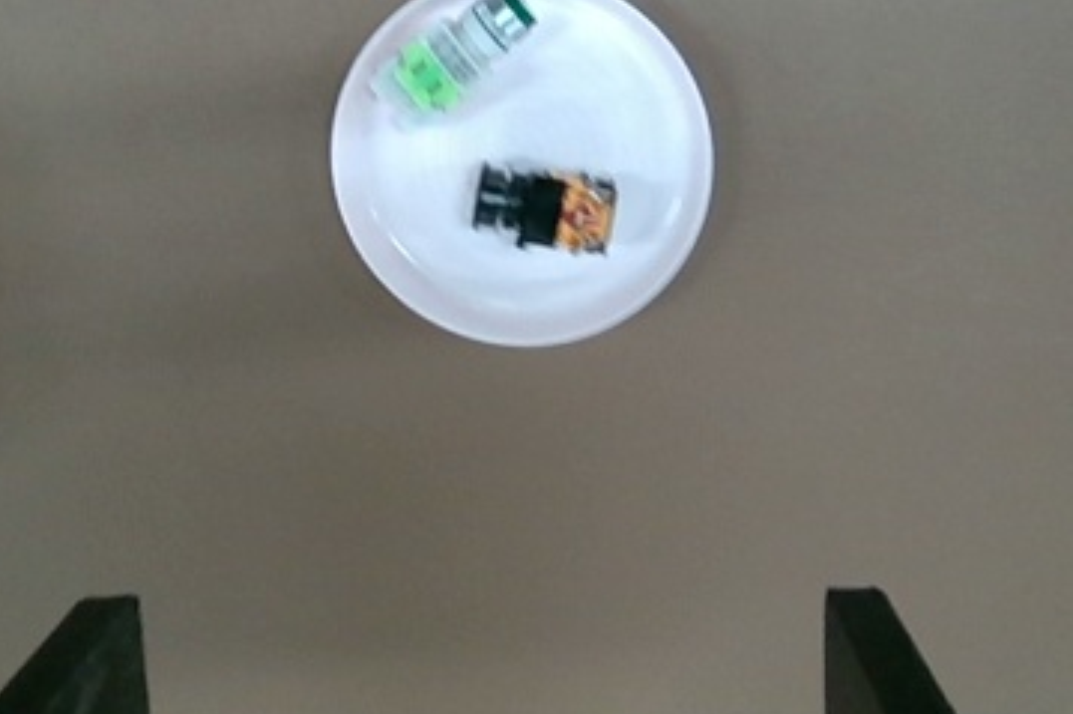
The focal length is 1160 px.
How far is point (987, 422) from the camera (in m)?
0.591
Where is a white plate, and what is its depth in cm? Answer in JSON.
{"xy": [596, 97], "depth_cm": 56.7}
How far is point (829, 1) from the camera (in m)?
0.554
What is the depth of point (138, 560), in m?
0.637
